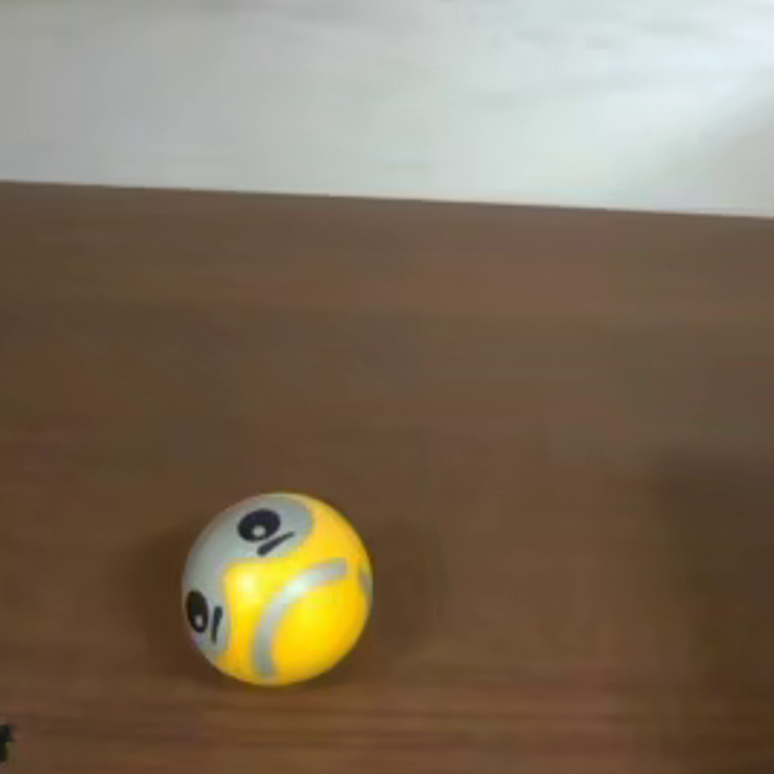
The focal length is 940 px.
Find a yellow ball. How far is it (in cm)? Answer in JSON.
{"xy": [278, 570], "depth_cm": 27.4}
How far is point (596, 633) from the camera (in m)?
0.320
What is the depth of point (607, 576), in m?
0.342
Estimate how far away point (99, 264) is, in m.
0.534
